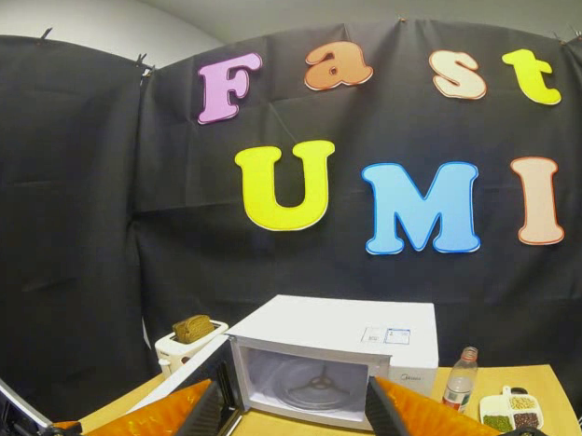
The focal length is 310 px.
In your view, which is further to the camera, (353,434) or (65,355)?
(65,355)

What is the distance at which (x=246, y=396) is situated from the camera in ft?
1.75

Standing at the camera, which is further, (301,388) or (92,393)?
(92,393)

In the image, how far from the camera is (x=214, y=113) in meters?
1.04

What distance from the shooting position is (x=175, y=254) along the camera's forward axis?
103.9 centimetres

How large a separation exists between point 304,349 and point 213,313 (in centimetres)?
65.7

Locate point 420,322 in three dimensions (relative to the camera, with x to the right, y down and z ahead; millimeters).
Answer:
(265, 233, 533)

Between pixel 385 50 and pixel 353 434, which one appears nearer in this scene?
pixel 353 434

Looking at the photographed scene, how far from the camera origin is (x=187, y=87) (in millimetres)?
1080

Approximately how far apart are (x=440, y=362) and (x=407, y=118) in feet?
2.82

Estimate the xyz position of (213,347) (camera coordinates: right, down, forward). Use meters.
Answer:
(-0.150, 0.275, 0.503)

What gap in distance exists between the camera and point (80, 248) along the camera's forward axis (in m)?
0.95

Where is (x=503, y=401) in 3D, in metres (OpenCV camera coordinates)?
(0.493, 0.447, 0.426)

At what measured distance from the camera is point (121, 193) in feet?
3.34

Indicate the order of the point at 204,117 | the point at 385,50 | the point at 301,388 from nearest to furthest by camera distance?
the point at 301,388, the point at 385,50, the point at 204,117

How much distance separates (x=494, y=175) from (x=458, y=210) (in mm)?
173

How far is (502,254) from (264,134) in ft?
2.83

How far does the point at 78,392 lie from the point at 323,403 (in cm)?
114.4

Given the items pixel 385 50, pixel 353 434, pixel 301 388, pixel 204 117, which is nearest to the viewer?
pixel 353 434

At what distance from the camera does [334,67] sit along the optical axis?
908 mm

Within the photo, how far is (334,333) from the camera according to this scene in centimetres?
51.9

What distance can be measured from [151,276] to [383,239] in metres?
0.84

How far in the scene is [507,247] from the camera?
70.4cm
